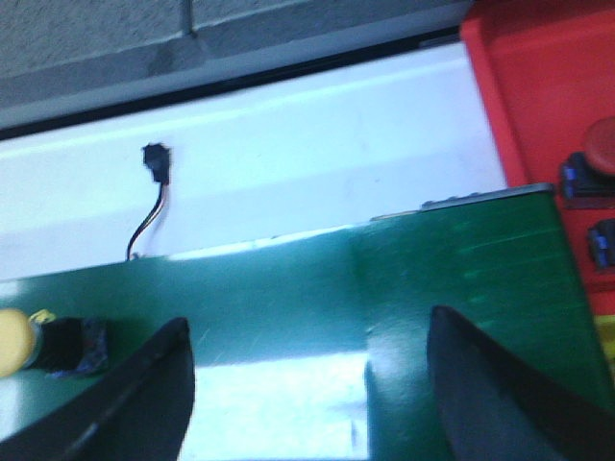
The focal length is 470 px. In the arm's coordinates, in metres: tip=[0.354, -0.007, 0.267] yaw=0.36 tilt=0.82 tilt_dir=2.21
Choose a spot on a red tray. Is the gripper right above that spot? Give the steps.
Red tray: at (541, 53)
Going straight down, the gripper lands at: (399, 390)
Error right in the picture ≈ 0.130 m
Error up in the picture ≈ 0.246 m
Picture right, in the arm's axes = (cos(yaw), sin(yaw)) = (cos(0.36), sin(0.36)) = (0.936, 0.352)
Picture up, in the arm's axes = (-sin(yaw), cos(yaw)) = (-0.352, 0.936)
Move = error right × picture right + error up × picture up = 0.130 × (0.936, 0.352) + 0.246 × (-0.352, 0.936) = (0.035, 0.276) m
New position = tip + move = (0.354, -0.007) + (0.035, 0.276) = (0.389, 0.269) m
Distance to move = √(0.035² + 0.276²) = 0.278 m
Lined up (within 0.02 m)? 0.278 ≥ 0.02, so no
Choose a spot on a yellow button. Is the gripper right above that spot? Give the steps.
Yellow button: at (17, 338)
Going straight down, the gripper lands at: (399, 390)
Error right in the picture ≈ -0.180 m
Error up in the picture ≈ 0.029 m
Picture right, in the arm's axes = (cos(yaw), sin(yaw)) = (cos(0.36), sin(0.36)) = (0.936, 0.352)
Picture up, in the arm's axes = (-sin(yaw), cos(yaw)) = (-0.352, 0.936)
Move = error right × picture right + error up × picture up = -0.180 × (0.936, 0.352) + 0.029 × (-0.352, 0.936) = (-0.179, -0.036) m
New position = tip + move = (0.354, -0.007) + (-0.179, -0.036) = (0.175, -0.043) m
Distance to move = √((-0.179)² + (-0.036)²) = 0.183 m
Lined up (within 0.02 m)? 0.183 ≥ 0.02, so no
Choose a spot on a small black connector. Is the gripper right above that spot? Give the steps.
Small black connector: at (157, 156)
Going straight down, the gripper lands at: (399, 390)
Error right in the picture ≈ -0.197 m
Error up in the picture ≈ 0.209 m
Picture right, in the arm's axes = (cos(yaw), sin(yaw)) = (cos(0.36), sin(0.36)) = (0.936, 0.352)
Picture up, in the arm's axes = (-sin(yaw), cos(yaw)) = (-0.352, 0.936)
Move = error right × picture right + error up × picture up = -0.197 × (0.936, 0.352) + 0.209 × (-0.352, 0.936) = (-0.258, 0.126) m
New position = tip + move = (0.354, -0.007) + (-0.258, 0.126) = (0.096, 0.119) m
Distance to move = √((-0.258)² + 0.126²) = 0.287 m
Lined up (within 0.02 m)? 0.287 ≥ 0.02, so no
